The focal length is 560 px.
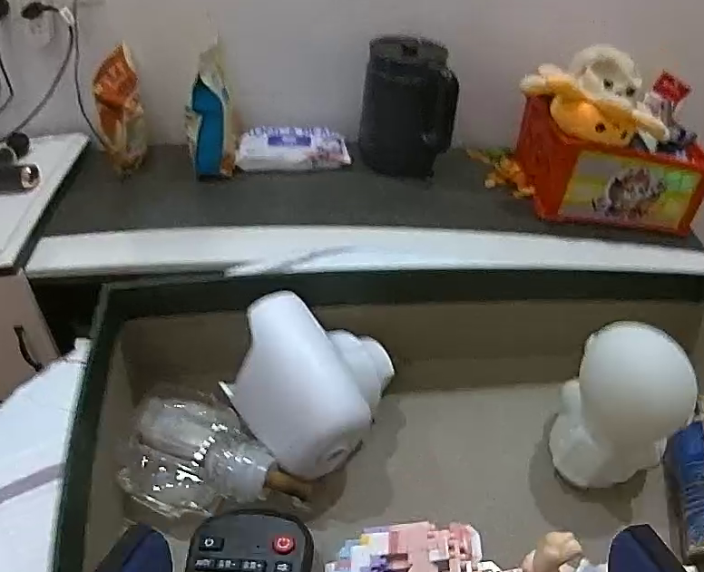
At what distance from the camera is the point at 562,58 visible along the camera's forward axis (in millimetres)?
951

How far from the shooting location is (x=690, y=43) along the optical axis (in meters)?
0.905

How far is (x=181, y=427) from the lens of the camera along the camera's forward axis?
0.651 feet

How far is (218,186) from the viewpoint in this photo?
0.914 metres

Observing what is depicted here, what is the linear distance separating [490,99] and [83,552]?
1.034m

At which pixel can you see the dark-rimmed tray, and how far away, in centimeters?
(86,412), 16.8 centimeters

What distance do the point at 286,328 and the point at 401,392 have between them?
7.1 cm

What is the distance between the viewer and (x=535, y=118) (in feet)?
3.036

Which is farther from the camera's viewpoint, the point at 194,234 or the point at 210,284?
the point at 194,234

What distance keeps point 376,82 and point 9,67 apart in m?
0.691

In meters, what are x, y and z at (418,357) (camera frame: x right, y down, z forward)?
(0.029, 0.031, 0.239)

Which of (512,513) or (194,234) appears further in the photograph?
(194,234)

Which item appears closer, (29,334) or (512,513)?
(512,513)

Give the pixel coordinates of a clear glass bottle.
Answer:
(186, 458)

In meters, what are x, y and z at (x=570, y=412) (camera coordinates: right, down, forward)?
(0.088, 0.049, 0.209)

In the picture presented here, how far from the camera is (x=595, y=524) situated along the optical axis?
0.637 ft

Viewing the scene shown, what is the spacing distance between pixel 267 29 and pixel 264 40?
21mm

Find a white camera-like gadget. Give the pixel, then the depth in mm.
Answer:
(308, 394), 183 mm

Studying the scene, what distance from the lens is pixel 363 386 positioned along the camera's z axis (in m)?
0.197

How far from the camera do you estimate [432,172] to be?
0.980m
